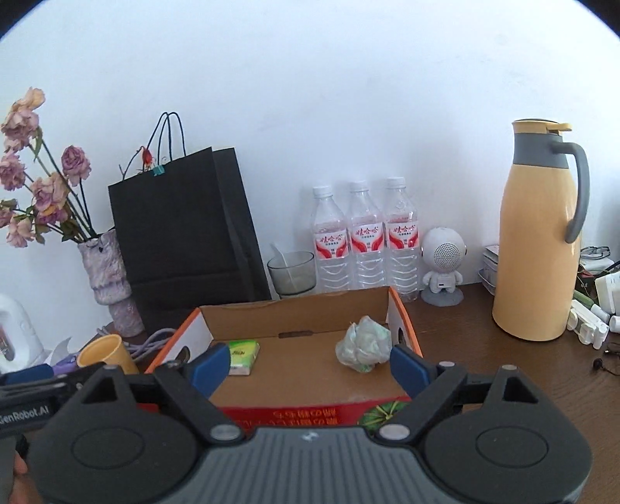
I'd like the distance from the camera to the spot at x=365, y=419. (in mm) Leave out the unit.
250
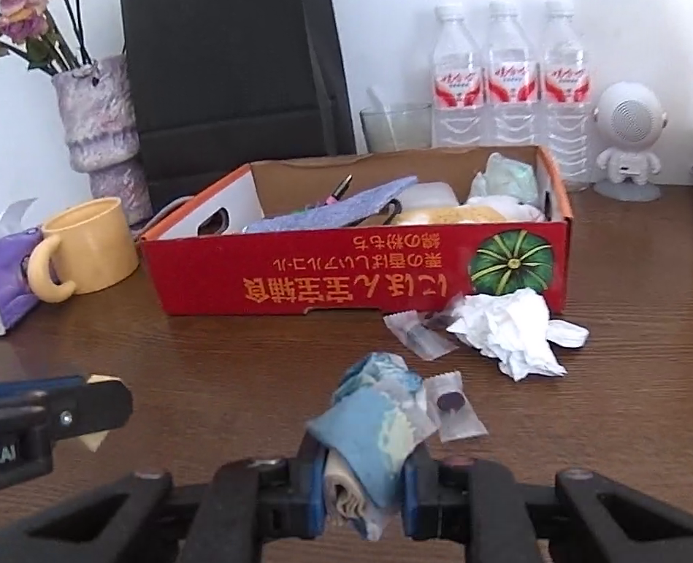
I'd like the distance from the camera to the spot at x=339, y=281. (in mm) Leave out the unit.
399
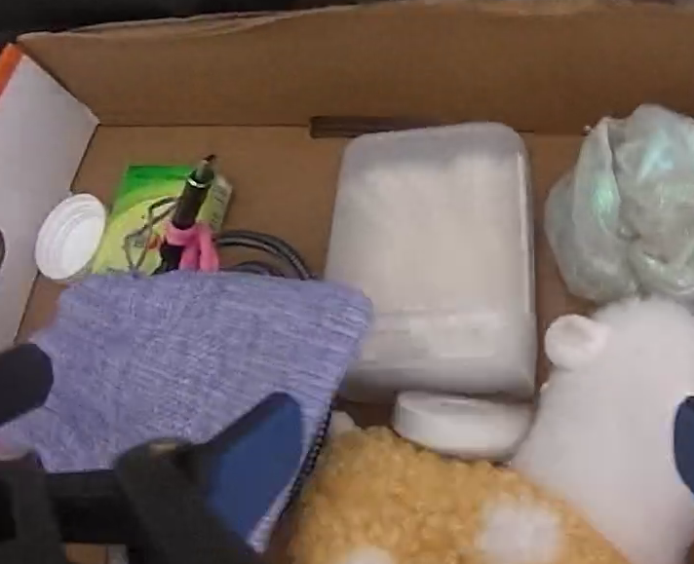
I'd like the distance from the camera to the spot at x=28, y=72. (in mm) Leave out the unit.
313
